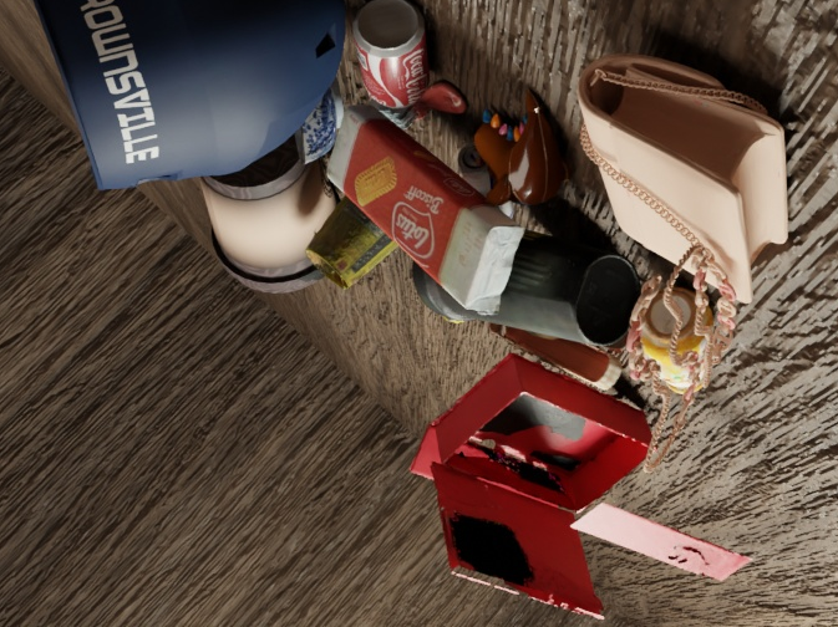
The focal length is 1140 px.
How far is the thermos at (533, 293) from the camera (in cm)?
93.2
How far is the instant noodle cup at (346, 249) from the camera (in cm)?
132.7
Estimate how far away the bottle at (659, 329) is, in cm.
90.8
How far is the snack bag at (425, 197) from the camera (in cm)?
93.0
